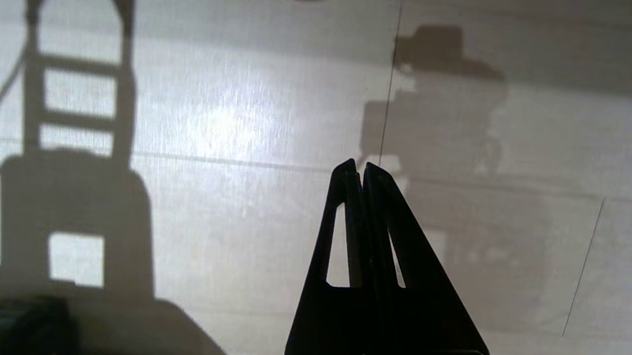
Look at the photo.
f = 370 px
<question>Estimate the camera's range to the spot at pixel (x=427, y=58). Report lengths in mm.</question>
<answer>About 380 mm.</answer>
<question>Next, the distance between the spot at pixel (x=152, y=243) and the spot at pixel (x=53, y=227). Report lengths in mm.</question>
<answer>About 118 mm.</answer>
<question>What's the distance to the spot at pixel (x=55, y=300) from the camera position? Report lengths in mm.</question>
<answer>About 465 mm.</answer>
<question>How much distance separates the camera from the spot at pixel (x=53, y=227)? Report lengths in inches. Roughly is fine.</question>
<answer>About 17 in.</answer>
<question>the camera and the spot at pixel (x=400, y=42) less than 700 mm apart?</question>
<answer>Yes.</answer>
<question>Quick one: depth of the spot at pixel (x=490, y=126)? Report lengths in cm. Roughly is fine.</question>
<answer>About 39 cm.</answer>
